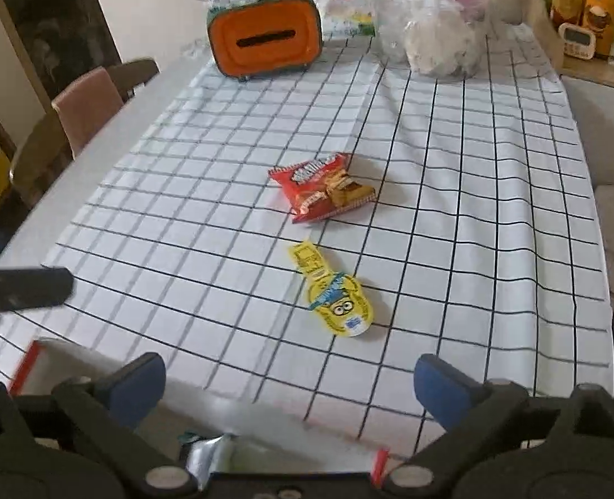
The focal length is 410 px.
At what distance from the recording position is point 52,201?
0.56m

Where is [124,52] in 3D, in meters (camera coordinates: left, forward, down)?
(0.613, 1.204, -0.677)

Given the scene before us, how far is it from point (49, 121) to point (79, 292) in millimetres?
506

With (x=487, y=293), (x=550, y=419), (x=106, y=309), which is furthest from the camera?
(x=106, y=309)

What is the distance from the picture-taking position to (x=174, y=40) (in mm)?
1130

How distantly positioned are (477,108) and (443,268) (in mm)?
315

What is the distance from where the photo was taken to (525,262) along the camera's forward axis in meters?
0.38

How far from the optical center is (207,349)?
0.38m

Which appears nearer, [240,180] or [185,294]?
[185,294]

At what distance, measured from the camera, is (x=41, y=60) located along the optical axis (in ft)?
8.72

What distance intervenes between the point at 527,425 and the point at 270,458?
272mm

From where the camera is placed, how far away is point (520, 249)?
1.296 ft

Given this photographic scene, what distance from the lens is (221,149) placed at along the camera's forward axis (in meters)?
0.57

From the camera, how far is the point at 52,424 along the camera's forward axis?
0.07 m

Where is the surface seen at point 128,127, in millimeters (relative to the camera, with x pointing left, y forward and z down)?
(314, 665, -218)

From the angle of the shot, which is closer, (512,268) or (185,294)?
(512,268)

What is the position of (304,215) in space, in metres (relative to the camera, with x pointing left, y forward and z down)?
(0.003, 0.443, -0.036)

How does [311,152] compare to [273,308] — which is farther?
[311,152]

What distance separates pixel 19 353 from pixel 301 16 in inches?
25.43

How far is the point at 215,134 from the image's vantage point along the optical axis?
60.0cm

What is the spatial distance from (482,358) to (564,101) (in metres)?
0.51

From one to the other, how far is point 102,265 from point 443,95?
55.4 centimetres

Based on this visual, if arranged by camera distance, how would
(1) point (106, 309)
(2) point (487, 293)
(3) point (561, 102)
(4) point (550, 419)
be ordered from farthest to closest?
(3) point (561, 102) > (1) point (106, 309) > (2) point (487, 293) > (4) point (550, 419)
